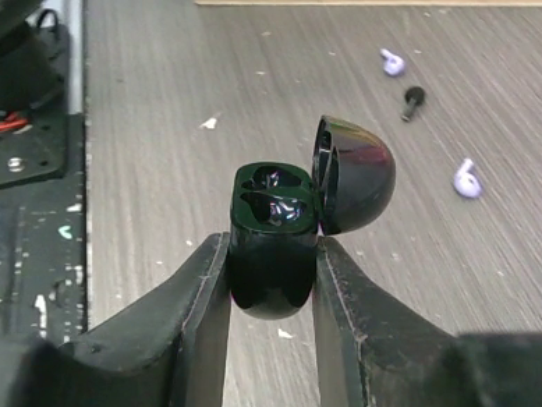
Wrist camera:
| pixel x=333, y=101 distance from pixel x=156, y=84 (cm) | 15.5 |
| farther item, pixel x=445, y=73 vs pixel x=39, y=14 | pixel x=39, y=14 |
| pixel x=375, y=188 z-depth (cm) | 12.2 |
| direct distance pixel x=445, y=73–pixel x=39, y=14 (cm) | 38.3 |
